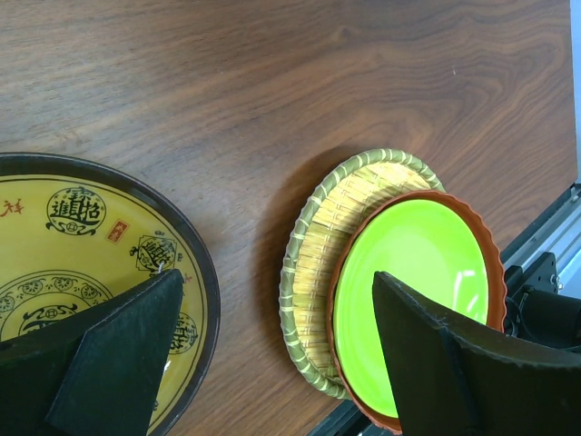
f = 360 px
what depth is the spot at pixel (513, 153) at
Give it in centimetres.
39.3
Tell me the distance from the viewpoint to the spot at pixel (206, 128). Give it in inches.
7.5
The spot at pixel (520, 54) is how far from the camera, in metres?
0.385
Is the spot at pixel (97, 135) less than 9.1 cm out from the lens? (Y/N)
N
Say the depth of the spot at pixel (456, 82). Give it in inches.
12.6
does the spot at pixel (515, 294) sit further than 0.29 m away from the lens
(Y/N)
Y
